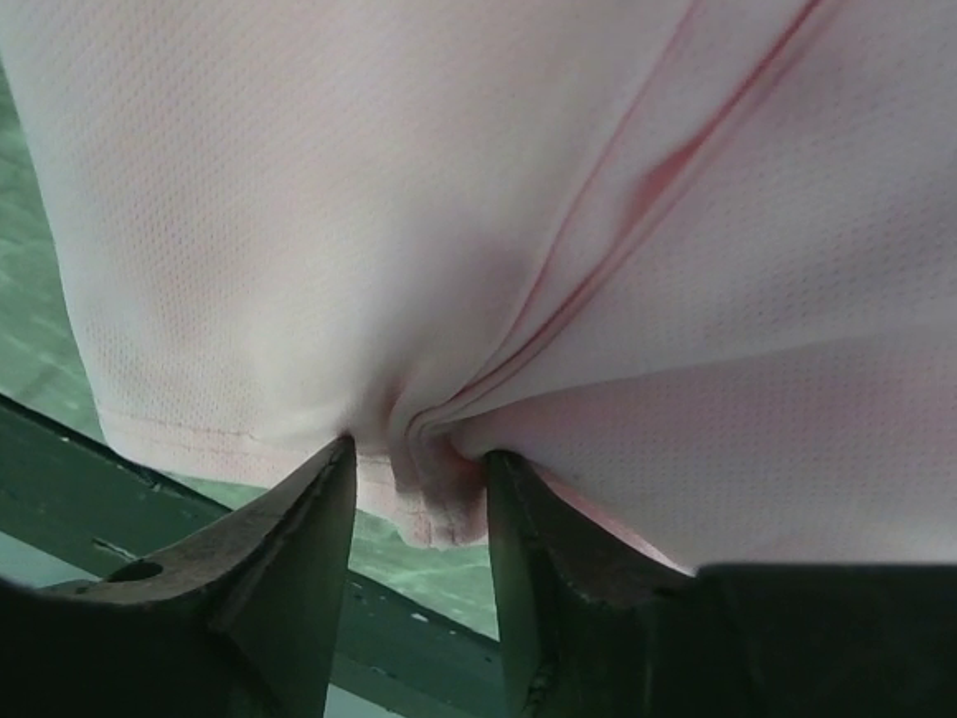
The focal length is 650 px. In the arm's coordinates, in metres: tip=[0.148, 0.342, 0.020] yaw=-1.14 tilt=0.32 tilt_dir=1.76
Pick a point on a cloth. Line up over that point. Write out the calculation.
Cloth: at (617, 231)
Where the gripper would land: (419, 452)
Offset right in the image ≈ 0.032 m
Offset up in the image ≈ 0.058 m
Image right, in the arm's axes = (cos(yaw), sin(yaw)) = (cos(-1.14), sin(-1.14)) = (0.418, -0.909)
Image up, in the arm's axes = (-sin(yaw), cos(yaw)) = (0.909, 0.418)
Move = offset right × image right + offset up × image up = 0.032 × (0.418, -0.909) + 0.058 × (0.909, 0.418) = (0.066, -0.005) m
Goal = tip + move = (0.148, 0.342) + (0.066, -0.005) = (0.214, 0.337) m
Length of the move = √(0.066² + (-0.005)²) = 0.066 m
Lined up already (within 0.02 m)? 0.066 ≥ 0.02, so no
